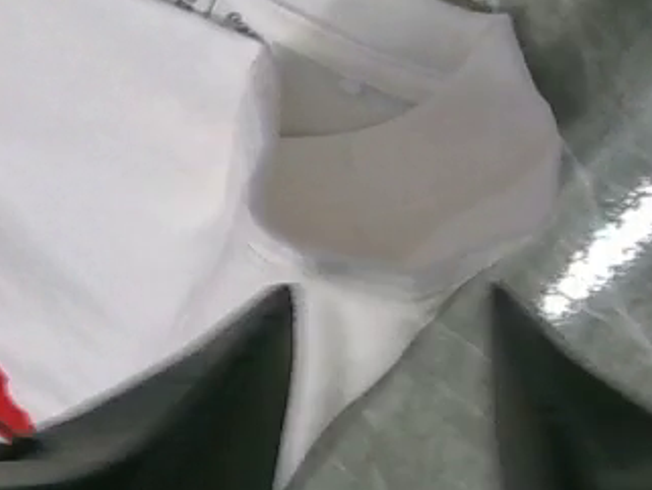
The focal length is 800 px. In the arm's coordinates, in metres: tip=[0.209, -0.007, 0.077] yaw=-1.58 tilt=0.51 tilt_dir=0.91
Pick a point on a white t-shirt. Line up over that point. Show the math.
White t-shirt: pixel (92, 102)
Spot straight below the gripper: (481, 180)
Error right in the image ≈ -0.139 m
Error up in the image ≈ -0.014 m, ignoring height (the point only appears above the landing spot because of the viewpoint)
Image right, in the arm's axes = (cos(yaw), sin(yaw)) = (cos(-1.58), sin(-1.58)) = (-0.009, -1.000)
Image up, in the arm's axes = (-sin(yaw), cos(yaw)) = (1.000, -0.009)
Move = error right * image right + error up * image up = -0.139 * (-0.009, -1.000) + (-0.014) * (1.000, -0.009) = (-0.013, 0.139) m
Target = tip + move = (0.209, -0.007) + (-0.013, 0.139) = (0.196, 0.132) m
Distance to move = sqrt((-0.013)^2 + 0.139^2) = 0.140 m
Already lined up (within 0.02 m)? 0.140 >= 0.02, so no
